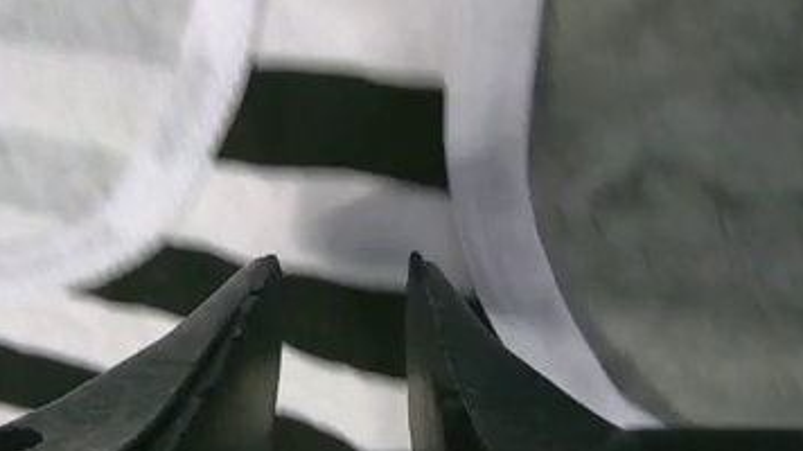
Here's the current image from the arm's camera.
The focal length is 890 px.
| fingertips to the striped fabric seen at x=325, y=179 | 1.9 centimetres. |
